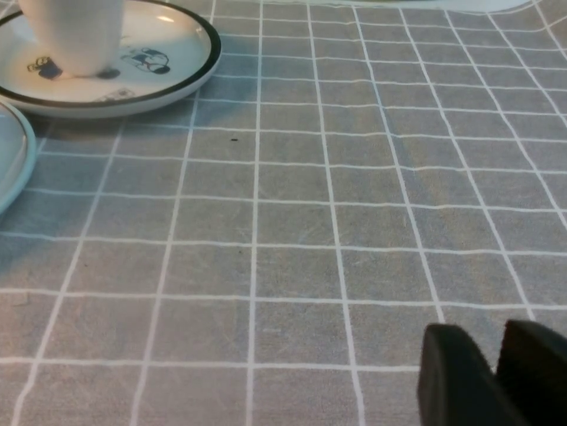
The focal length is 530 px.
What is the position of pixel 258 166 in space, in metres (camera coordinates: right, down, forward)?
(-0.017, -0.031, 0.363)

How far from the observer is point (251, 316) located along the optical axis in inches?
10.66

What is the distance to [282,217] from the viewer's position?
1.071ft

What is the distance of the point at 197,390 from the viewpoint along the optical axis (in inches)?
9.41

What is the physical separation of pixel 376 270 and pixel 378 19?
1.142 ft

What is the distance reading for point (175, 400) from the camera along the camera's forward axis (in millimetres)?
235

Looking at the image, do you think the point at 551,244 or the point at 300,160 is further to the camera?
the point at 300,160

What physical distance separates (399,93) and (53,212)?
28.3 cm

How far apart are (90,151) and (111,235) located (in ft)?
0.28

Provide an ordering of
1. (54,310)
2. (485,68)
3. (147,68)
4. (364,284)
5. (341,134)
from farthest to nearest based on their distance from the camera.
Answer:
1. (485,68)
2. (147,68)
3. (341,134)
4. (364,284)
5. (54,310)

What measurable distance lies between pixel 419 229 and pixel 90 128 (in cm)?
23.8

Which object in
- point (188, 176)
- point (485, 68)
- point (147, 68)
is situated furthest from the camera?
point (485, 68)

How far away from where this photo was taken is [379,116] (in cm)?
41.8

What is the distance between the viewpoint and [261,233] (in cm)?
31.6

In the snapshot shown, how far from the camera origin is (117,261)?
29.2 centimetres

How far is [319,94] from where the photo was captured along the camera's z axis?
43.8cm

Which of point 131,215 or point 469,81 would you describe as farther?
point 469,81

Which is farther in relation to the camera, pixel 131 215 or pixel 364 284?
pixel 131 215

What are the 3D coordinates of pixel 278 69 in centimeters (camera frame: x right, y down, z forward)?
(-0.4, -12.4, 46.5)

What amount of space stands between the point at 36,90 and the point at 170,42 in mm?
124

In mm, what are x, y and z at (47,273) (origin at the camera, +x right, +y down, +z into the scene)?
(-124, 32, 283)

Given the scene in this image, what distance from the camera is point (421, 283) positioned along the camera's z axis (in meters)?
0.29

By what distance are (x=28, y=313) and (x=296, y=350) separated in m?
0.13
